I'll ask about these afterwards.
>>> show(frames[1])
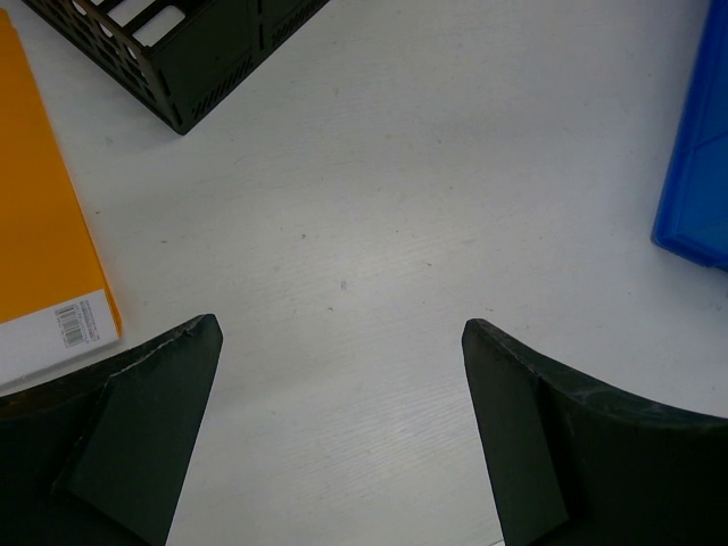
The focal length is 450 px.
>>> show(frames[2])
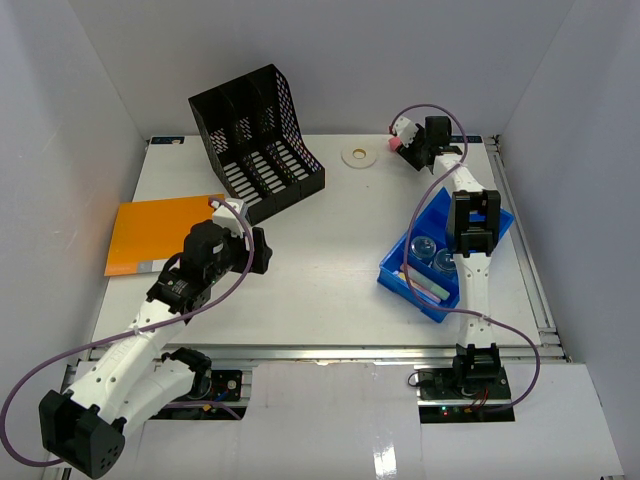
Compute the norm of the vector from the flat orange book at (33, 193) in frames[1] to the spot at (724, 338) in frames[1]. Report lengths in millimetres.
535mm.

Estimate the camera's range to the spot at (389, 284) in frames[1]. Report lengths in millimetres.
326mm.

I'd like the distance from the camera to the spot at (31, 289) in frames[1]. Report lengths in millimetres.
276mm.

